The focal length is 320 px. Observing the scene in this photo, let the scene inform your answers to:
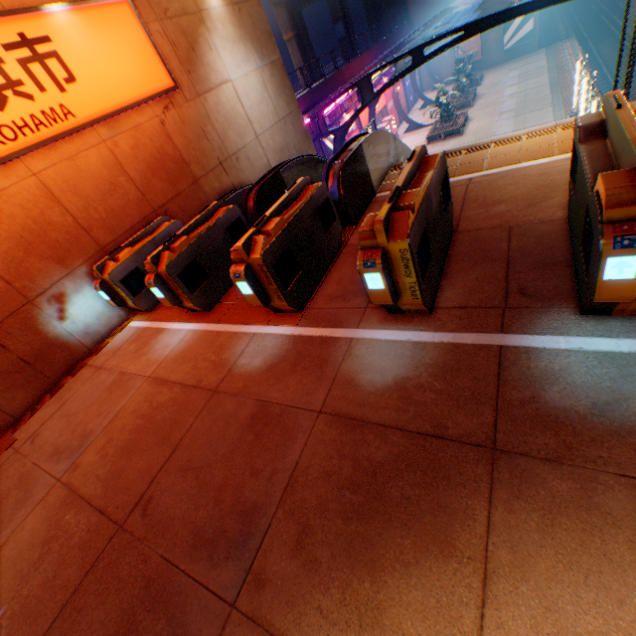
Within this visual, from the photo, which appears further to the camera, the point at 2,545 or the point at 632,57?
the point at 632,57

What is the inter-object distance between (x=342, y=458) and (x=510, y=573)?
1265mm

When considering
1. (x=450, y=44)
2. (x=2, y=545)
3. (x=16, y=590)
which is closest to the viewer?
(x=16, y=590)

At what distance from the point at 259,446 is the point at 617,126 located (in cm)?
406

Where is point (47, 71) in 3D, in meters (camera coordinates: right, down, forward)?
(-4.54, -4.14, 5.34)

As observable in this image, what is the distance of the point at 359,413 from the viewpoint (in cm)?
291

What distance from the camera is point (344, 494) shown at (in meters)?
2.45

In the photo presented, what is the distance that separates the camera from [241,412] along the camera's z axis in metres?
3.48

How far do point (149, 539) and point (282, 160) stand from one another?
1085 cm

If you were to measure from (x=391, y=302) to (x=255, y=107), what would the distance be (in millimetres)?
9438

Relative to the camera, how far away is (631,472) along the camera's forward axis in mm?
1908

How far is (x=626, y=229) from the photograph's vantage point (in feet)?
6.57

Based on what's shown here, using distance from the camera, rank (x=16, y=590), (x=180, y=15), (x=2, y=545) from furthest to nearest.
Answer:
1. (x=180, y=15)
2. (x=2, y=545)
3. (x=16, y=590)

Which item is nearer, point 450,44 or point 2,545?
point 2,545

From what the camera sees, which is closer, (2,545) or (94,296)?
(2,545)

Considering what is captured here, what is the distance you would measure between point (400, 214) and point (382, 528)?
2509 millimetres

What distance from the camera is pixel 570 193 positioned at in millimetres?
3391

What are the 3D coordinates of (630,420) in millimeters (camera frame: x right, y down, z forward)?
(2060, 678, 2096)

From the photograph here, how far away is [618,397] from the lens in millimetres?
2217

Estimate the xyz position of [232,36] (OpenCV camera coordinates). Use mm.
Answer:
(-2405, -7883, 8898)

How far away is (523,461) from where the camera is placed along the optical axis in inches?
85.0

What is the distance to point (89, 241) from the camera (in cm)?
606

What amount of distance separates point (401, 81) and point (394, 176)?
35634mm
